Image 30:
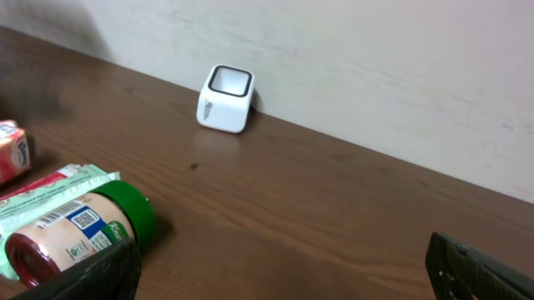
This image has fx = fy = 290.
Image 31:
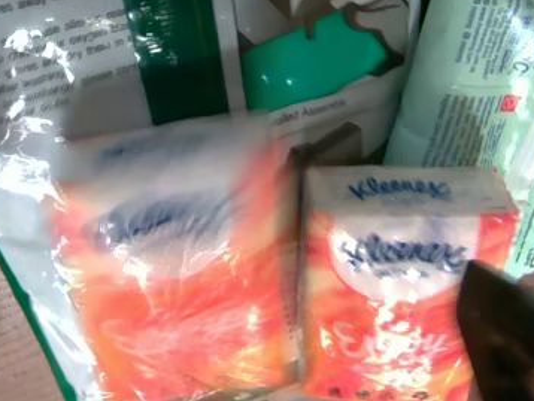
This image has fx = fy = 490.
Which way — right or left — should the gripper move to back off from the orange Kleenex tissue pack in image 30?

right

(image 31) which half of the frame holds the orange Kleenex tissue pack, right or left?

left

